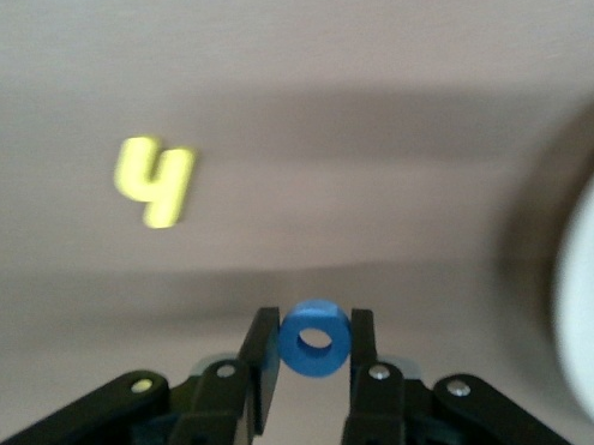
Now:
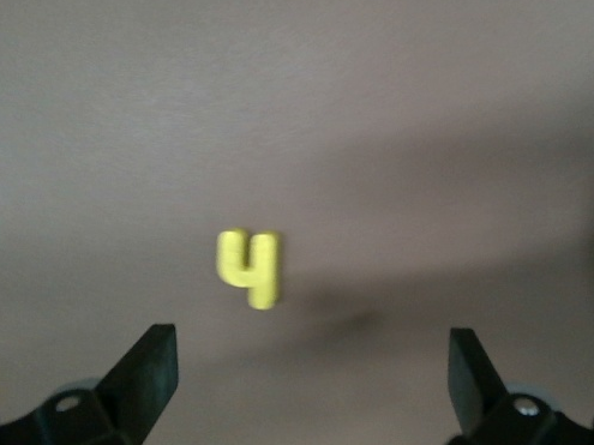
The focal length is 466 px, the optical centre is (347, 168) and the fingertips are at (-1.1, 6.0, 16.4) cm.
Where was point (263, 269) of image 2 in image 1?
[169, 186]
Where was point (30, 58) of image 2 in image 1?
out of view
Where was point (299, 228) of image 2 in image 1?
[218, 151]
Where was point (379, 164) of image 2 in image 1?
[318, 107]
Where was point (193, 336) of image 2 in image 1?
[71, 241]
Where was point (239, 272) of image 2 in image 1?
[140, 184]
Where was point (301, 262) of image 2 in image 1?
[213, 186]
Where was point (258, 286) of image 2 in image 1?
[158, 202]
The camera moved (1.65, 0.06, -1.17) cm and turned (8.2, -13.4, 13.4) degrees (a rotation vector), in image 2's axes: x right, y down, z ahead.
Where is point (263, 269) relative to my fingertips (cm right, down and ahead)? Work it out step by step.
In image 1: (169, 186)
Lens distortion: small
Corrected for the turn = (169, 186) rotated by (-8.2, 13.4, -13.4) degrees = (299, 278)
Parallax in x = 299 - 263 = 36 px
Pixels from centre = 299 - 347 = -48 px
Depth = (focal length * move right - pixels from centre * move ahead) / parallax = (466 * 1.65 - (-48) * (-1.17)) / 36 = (768.9 - 56.16) / 36 = 712.74 / 36 = 19.8 cm
Right of the camera = (x - centre x) * depth / focal length = (263 - 347) * 19.8 / 466 = -3.6 cm
Down from the camera = (y - centre y) * depth / focal length = (269 - 168) * 19.8 / 466 = 4.3 cm
From the fingertips = (right, down, depth) - fingertips = (-3.6, 4.3, 19.8) - (-1.1, 6.0, 16.4) = (-2.5, -1.7, 3.4) cm
Between the fingers? no
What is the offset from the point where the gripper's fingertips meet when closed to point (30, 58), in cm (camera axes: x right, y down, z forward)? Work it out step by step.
In image 1: out of view, so can't triangulate
Depth by eye: about 20.6 cm
Right of the camera: about -14.2 cm
Down from the camera: about -4.9 cm
From the fingertips = (right, down, depth) - fingertips = (-14.2, -4.9, 20.6) - (-1.1, 6.0, 16.4) = (-13.1, -10.9, 4.2) cm
Between the fingers? no
